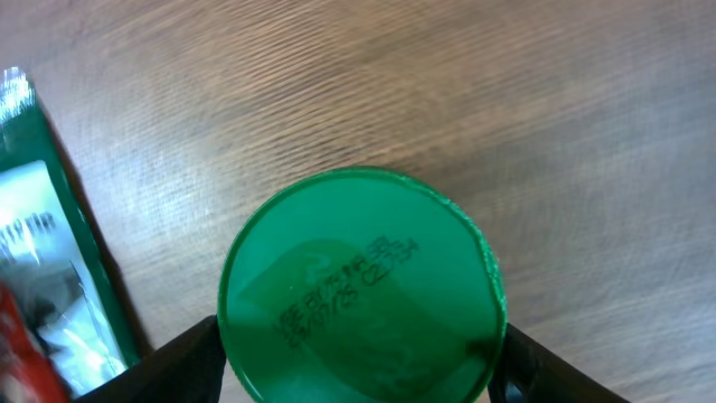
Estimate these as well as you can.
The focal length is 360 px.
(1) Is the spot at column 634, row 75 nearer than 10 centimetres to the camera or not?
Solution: No
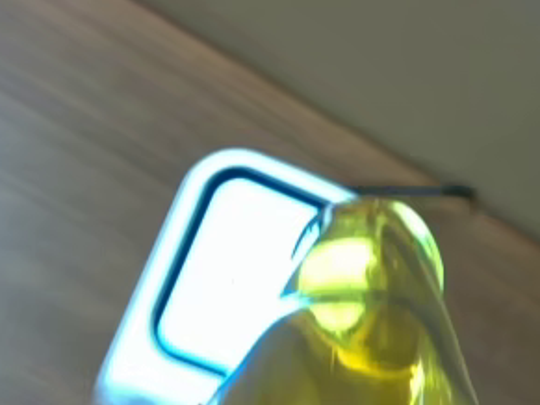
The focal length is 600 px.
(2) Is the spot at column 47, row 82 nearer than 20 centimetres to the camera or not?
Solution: No
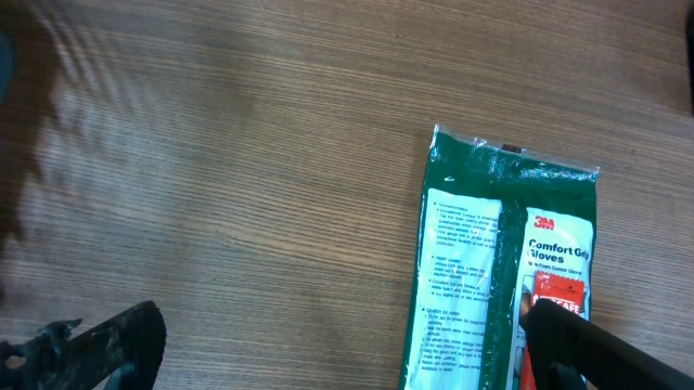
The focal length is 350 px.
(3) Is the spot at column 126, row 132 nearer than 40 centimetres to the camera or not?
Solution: Yes
